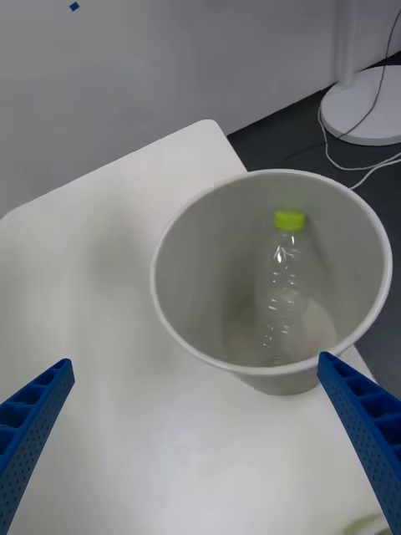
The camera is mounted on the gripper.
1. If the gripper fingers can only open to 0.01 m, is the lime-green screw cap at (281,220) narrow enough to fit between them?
No
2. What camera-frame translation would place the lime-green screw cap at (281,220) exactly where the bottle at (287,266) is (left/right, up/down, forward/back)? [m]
Right 0.033 m, down 0.047 m, forward 0.098 m
